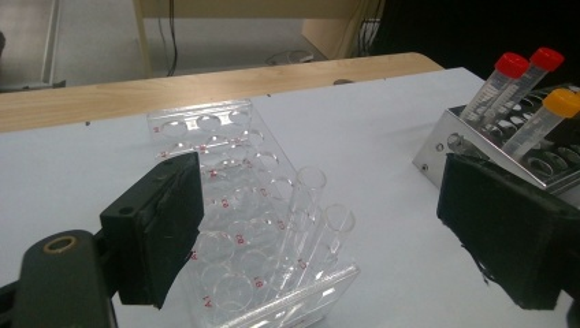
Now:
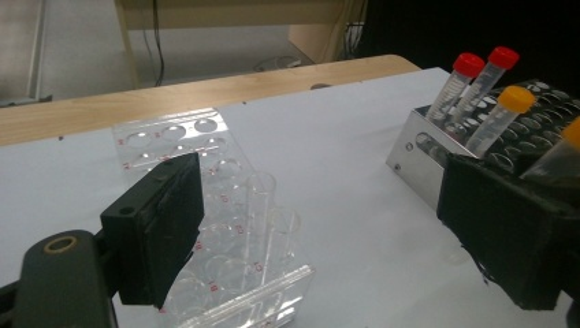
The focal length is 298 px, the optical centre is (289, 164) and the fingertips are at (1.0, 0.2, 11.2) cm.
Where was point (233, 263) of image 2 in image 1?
[274, 259]
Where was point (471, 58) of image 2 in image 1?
[515, 58]
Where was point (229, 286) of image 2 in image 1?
[270, 282]
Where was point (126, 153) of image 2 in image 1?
[161, 141]
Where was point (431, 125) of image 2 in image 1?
[466, 126]
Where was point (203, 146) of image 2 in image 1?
[237, 138]
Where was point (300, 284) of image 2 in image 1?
[342, 284]
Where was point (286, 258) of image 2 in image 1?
[333, 257]
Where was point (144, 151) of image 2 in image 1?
[179, 140]
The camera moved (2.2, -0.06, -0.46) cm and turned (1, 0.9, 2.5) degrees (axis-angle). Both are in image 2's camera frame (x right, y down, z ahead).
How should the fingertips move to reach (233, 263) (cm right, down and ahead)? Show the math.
Match in image 1: (274, 259)
Lens distortion: small
Without the rotation = (274, 259) rotated by (-1, -0.9, -2.5) degrees = (274, 266)
Shift in x = 274 − 233 = 41 px
Pixels from centre = 274 − 289 = -15 px
Depth = (focal length × move right − pixels from centre × move ahead) / shift = (298 × 2.2 − (-15) × (-0.46)) / 41 = (655.6 − 6.9) / 41 = 648.7 / 41 = 15.8 cm
Right of the camera = (x − centre x) × depth / focal length = (233 − 289) × 15.8 / 298 = -3.0 cm
Down from the camera = (y − centre y) × depth / focal length = (263 − 164) × 15.8 / 298 = 5.2 cm
From the fingertips = (right, down, depth) − fingertips = (-3.0, 5.2, 15.8) − (1.0, 0.2, 11.2) = (-4.0, 5.0, 4.6) cm
If I closed now, would that point be between the fingertips? no
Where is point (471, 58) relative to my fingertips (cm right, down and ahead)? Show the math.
Match in image 1: (515, 58)
Lens distortion: small
Without the rotation = (515, 58) rotated by (-1, -0.9, -2.5) degrees = (502, 56)
Shift in x = 502 − 471 = 31 px
Pixels from centre = 502 − 289 = 213 px
Depth = (focal length × move right − pixels from centre × move ahead) / shift = (298 × 2.2 − 213 × (-0.46)) / 31 = (655.6 − (-97.98)) / 31 = 753.58 / 31 = 24.3 cm
Right of the camera ≈ 15.0 cm
Down from the camera ≈ -8.7 cm
From the fingertips = (right, down, depth) − fingertips = (15.0, -8.7, 24.3) − (1.0, 0.2, 11.2) = (14.0, -8.9, 13.1) cm
If I closed now, would that point be between the fingertips? no
